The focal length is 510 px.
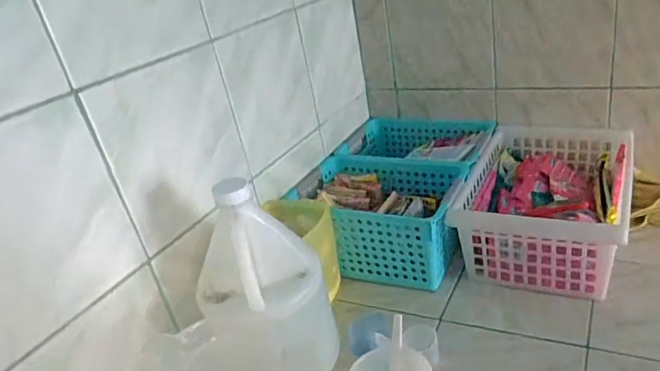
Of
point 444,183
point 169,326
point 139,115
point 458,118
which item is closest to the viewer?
point 139,115

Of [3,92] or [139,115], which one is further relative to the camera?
[139,115]

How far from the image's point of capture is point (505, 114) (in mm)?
912

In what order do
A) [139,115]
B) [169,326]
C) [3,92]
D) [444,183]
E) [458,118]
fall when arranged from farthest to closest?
[458,118], [444,183], [169,326], [139,115], [3,92]

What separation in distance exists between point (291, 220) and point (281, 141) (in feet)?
0.43

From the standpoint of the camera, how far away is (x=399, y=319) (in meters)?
0.56

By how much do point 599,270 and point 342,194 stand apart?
0.41 m

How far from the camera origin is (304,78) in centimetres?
87.1

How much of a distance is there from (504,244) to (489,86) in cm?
37.0

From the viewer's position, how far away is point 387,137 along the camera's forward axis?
41.25 inches

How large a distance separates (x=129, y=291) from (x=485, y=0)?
697 mm

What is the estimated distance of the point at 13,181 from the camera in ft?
1.64

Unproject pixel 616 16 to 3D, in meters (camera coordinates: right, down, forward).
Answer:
(0.489, -0.289, 0.818)

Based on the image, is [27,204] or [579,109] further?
[579,109]

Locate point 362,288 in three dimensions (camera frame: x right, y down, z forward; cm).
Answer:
(5.4, 16.6, 81.9)

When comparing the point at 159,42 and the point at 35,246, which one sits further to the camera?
the point at 159,42

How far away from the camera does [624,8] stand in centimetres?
80.7

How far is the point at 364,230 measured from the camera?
2.504 feet

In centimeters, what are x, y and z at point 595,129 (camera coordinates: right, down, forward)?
(47.6, -10.0, 86.3)

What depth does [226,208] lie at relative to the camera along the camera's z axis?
554 millimetres

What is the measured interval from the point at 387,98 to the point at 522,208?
35.5 centimetres

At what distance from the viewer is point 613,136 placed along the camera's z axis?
33.82 inches

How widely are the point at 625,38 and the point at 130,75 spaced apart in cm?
79.0
